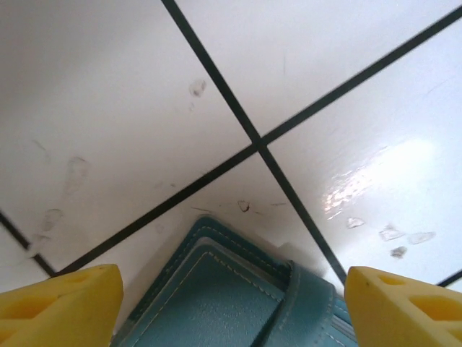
how far left-right is the wallet at 224,292 relative to the hand
Give it in cm. Answer: 0.4 left
What advance is still needed to bring the fingertips level with the wallet at 224,292? Give it in cm. Answer: 0.9
Vertical offset of the wallet at 224,292 w.r.t. gripper axis, end-effector frame. Give it in cm. Answer: 1.7 down
